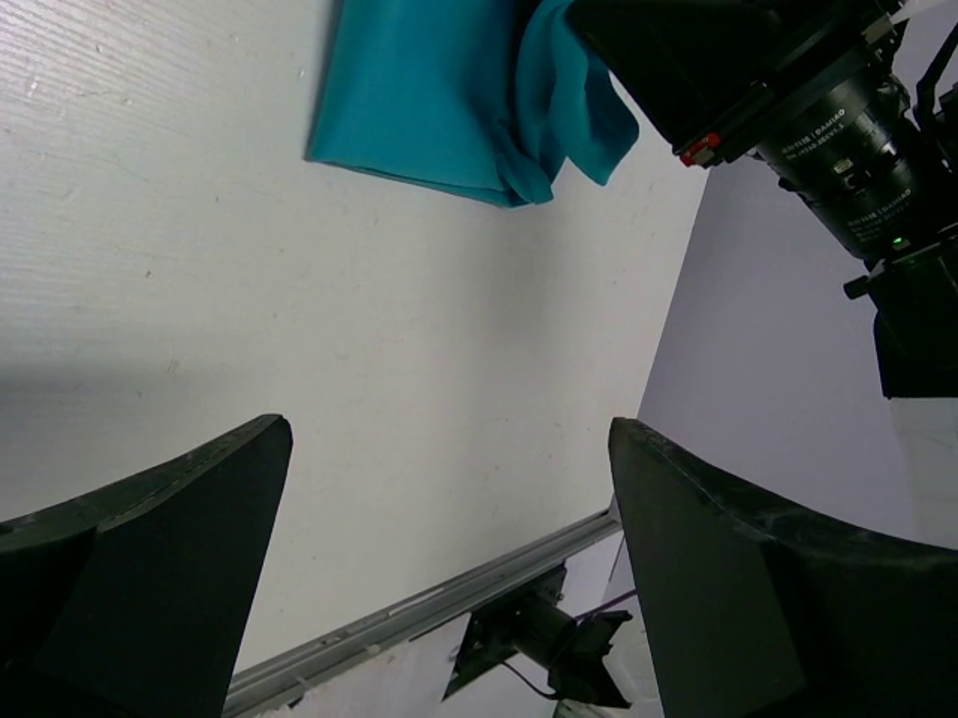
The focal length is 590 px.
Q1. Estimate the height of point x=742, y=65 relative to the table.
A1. 16.9cm

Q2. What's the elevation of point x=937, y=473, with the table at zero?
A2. 29.5cm

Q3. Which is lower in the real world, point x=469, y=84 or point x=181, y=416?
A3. Point x=181, y=416

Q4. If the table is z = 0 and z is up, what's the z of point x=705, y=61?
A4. 15.3cm

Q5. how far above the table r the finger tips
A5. 17.9cm

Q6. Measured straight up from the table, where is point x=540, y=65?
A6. 4.9cm

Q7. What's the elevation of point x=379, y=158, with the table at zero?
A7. 1.5cm

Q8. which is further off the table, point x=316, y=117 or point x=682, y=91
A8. Point x=682, y=91

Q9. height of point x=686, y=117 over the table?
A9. 14.7cm

